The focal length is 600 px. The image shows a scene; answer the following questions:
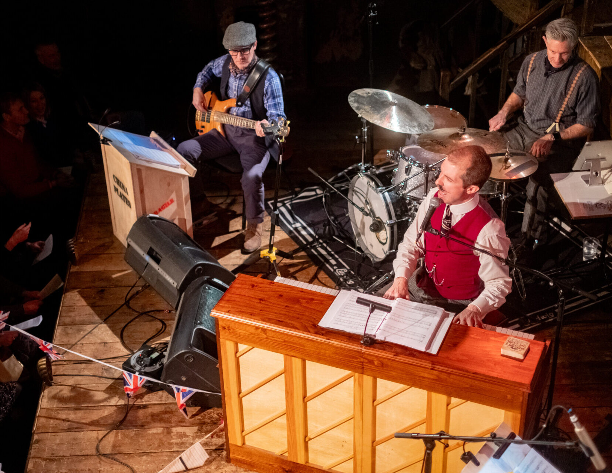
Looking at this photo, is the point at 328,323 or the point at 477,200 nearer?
the point at 328,323

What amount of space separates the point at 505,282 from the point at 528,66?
2443mm

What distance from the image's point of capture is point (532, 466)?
6.61 ft

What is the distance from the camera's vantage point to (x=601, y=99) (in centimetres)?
484

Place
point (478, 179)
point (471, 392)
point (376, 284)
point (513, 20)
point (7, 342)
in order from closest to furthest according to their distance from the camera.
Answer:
point (471, 392) < point (478, 179) < point (7, 342) < point (376, 284) < point (513, 20)

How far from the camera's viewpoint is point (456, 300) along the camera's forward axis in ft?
10.7

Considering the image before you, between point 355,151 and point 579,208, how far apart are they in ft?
10.2

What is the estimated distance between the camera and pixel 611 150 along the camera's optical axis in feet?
12.8

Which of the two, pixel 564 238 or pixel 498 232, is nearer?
pixel 498 232

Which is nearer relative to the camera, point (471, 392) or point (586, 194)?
point (471, 392)

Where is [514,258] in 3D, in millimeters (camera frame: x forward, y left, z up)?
(3971, -1374, -142)

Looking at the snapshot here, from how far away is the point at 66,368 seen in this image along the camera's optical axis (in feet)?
12.6

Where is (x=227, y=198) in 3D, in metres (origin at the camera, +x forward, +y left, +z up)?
(5.69, 0.74, 0.35)

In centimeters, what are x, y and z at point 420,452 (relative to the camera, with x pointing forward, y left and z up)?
(261, -50, -93)

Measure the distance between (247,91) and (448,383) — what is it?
125 inches

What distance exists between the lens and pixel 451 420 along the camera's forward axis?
248cm

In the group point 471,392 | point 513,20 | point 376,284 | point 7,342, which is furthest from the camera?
point 513,20

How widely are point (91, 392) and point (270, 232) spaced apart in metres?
1.57

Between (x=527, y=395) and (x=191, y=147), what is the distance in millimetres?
3437

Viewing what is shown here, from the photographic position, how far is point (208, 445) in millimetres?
3273

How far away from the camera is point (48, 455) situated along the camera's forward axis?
3.24m

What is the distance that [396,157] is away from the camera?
14.4ft

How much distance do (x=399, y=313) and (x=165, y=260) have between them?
1969mm
